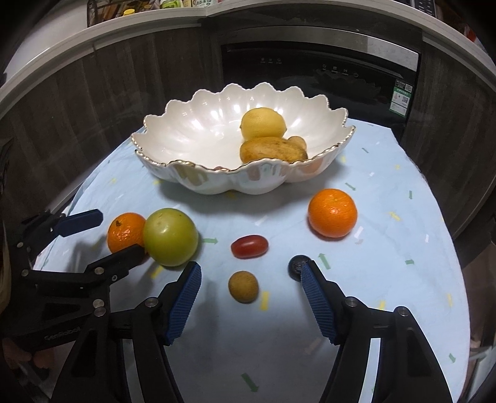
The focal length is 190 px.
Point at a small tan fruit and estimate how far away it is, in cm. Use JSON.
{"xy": [243, 286], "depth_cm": 12.3}
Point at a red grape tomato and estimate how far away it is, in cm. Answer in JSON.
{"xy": [249, 246], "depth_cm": 15.0}
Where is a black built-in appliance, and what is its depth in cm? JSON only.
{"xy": [325, 68], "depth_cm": 34.6}
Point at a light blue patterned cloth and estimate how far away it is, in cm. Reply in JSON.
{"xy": [387, 279], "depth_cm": 12.6}
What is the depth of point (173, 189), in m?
0.215
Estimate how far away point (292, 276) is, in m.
0.139
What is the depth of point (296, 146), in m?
0.199
